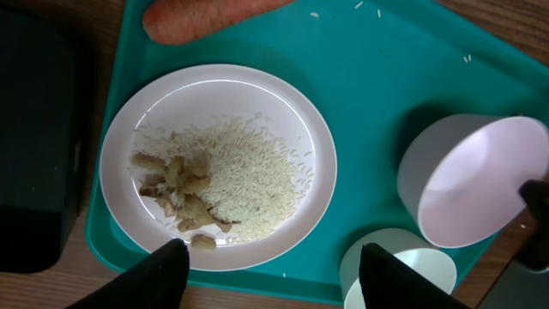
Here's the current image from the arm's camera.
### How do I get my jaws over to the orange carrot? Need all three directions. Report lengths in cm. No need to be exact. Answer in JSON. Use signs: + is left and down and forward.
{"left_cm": 6, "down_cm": -7, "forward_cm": 12}

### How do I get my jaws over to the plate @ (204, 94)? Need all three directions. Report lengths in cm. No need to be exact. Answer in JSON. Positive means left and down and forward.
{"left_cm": 5, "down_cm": -2, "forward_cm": 14}

